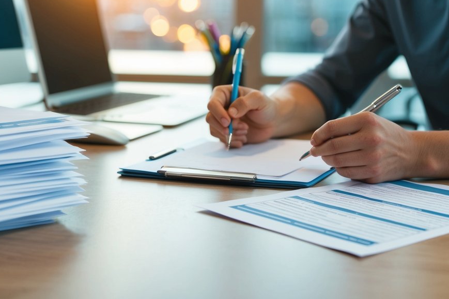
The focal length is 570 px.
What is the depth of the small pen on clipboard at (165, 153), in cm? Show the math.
Opposite edges: (147, 159), (182, 147)
True size ≈ 6.4 cm
Apparent size = √((182 - 147)² + (159 - 147)²) = 37 px
Distance = focal length · true size / apparent size = 570 · 6.4 / 37 = 98.6 cm
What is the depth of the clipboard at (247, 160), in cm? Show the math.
Opposite edges: (120, 168), (334, 169)
True size ≈ 32.5 cm
Apparent size = √((334 - 120)² + (169 - 168)²) = 214 px
Distance = focal length · true size / apparent size = 570 · 32.5 / 214 = 86.6 cm
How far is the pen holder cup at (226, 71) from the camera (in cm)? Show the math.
Opposite edges: (211, 75), (245, 75)
True size ≈ 9.9 cm
Apparent size = 245 - 211 = 34 px
Distance = focal length · true size / apparent size = 570 · 9.9 / 34 = 166.0 cm
